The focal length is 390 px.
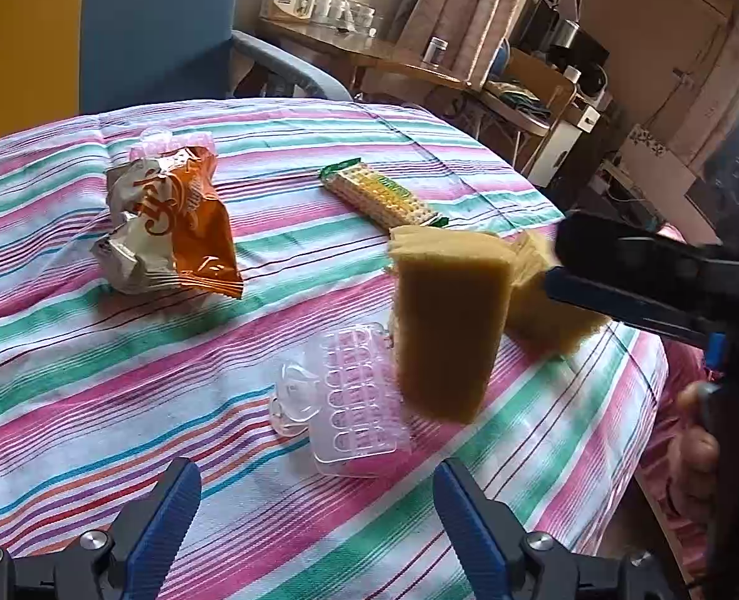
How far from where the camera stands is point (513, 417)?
21.0 cm

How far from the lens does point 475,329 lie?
0.152m

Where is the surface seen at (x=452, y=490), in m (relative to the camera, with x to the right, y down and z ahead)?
(0.024, 0.049, 0.092)

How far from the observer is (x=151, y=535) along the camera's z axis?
6.2 cm

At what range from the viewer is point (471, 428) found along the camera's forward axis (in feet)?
0.634

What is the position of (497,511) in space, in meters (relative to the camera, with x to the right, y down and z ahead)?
(0.033, 0.049, 0.080)

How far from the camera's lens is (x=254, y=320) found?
19.3cm

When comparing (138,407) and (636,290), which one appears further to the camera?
(636,290)

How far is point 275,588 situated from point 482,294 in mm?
138

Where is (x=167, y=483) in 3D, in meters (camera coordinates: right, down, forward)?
(-0.052, 0.047, 0.081)

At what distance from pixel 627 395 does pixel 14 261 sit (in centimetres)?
47.7

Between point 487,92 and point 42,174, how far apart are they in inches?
64.58

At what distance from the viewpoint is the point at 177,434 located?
0.138 metres

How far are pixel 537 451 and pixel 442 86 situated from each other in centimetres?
118.6

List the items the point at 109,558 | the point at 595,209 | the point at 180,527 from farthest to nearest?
the point at 595,209
the point at 180,527
the point at 109,558

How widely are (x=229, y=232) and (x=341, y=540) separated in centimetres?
16.3

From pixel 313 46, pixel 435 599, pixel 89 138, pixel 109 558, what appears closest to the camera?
pixel 109 558

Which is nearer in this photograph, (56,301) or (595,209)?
(56,301)

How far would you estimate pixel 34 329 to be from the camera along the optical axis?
0.140 m

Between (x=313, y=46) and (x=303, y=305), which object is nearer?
(x=303, y=305)

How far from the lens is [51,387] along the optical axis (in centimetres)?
12.6

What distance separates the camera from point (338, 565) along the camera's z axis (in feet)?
0.402

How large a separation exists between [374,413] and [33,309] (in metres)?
0.184
